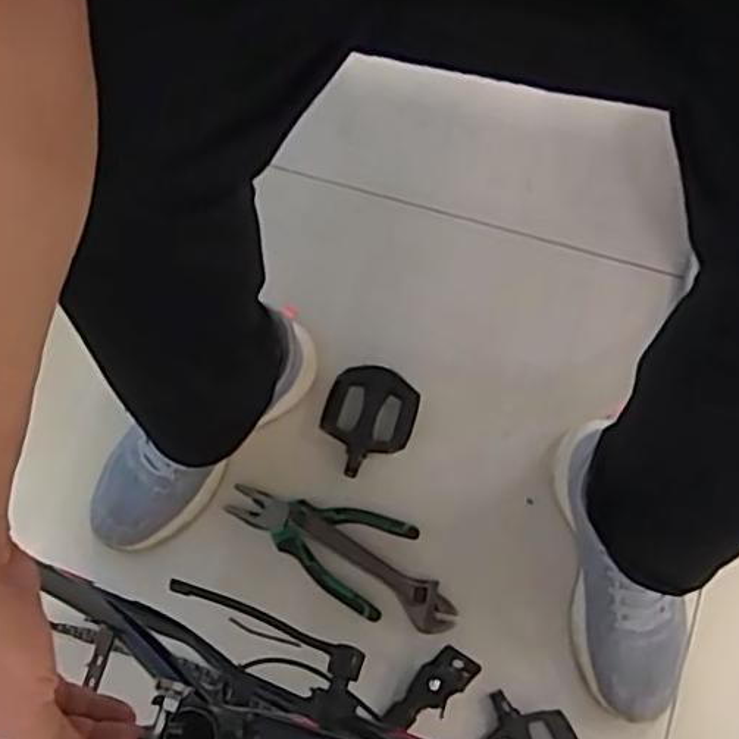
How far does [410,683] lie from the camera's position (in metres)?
0.748

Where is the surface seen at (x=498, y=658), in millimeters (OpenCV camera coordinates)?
(126, 285, 764)

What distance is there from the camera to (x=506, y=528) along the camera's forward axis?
0.822 m

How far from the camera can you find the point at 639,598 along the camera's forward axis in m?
0.727

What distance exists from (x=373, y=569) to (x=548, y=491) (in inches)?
7.71

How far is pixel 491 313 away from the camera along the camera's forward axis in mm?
899

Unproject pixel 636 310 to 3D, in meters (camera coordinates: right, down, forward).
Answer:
(0.273, -0.049, 0.894)

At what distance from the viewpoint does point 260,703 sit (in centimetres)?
61.2

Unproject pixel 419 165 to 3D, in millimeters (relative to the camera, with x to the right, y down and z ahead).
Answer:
(52, -213, 986)

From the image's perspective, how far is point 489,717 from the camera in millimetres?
740

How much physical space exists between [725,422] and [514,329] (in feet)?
1.377

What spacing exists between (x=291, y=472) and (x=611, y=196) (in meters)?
0.464

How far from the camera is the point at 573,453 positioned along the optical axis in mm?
834

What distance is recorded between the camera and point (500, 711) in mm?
741

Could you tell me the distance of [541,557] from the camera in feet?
2.672
